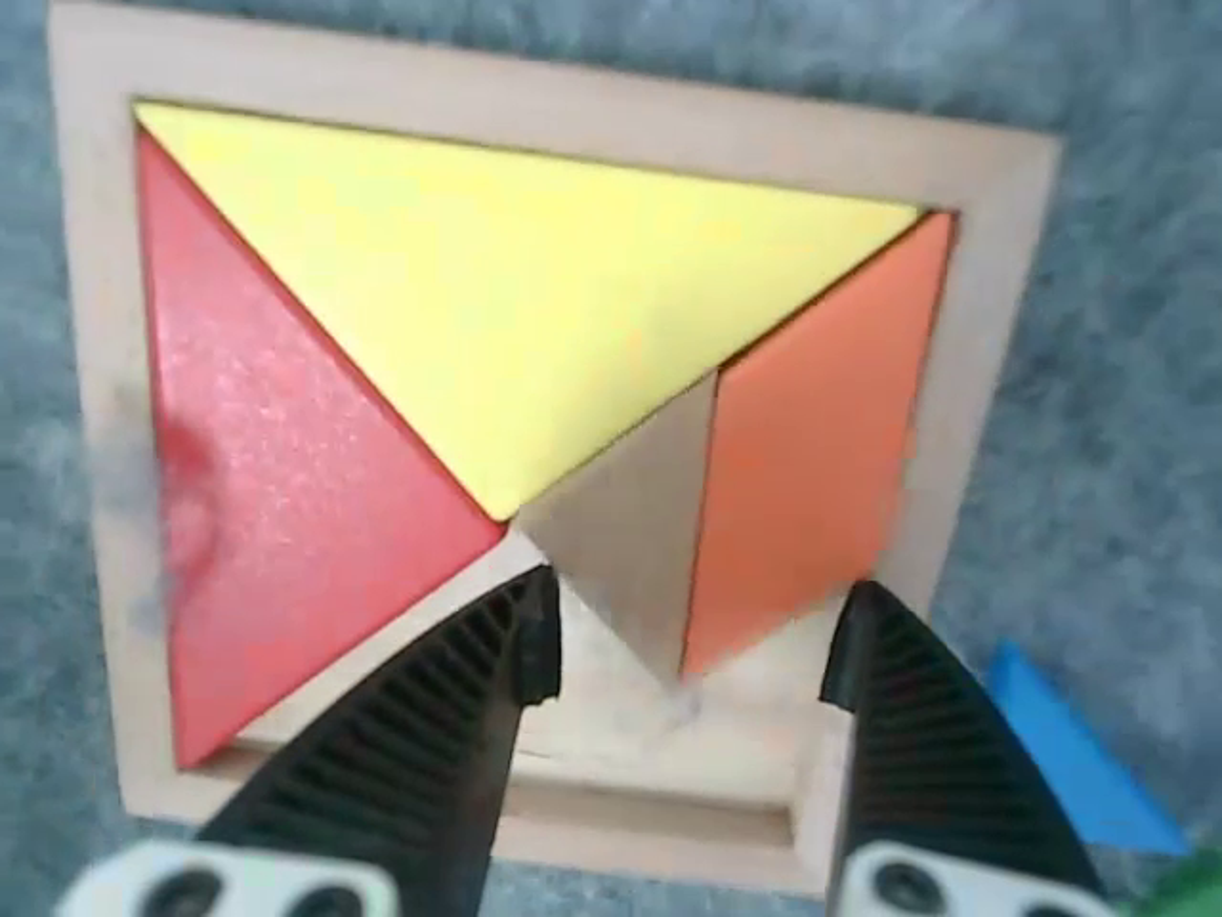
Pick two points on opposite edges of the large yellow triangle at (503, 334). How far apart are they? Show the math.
Actual size: about 4.7 cm
Edges: (481, 505), (528, 153)
Apparent size = sqrt((528 - 481)^2 + (505 - 153)^2) = 355 px
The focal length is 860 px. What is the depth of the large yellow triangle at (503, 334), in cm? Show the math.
Depth = focal length * actual size / apparent size = 860 * 4.7 / 355 = 11.4 cm
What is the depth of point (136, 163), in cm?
10.6
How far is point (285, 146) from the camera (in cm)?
10.5
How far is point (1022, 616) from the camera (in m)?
0.135
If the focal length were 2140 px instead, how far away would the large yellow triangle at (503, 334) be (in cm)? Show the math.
Depth = focal length * actual size / apparent size = 2140 * 4.7 / 355 = 28.3 cm
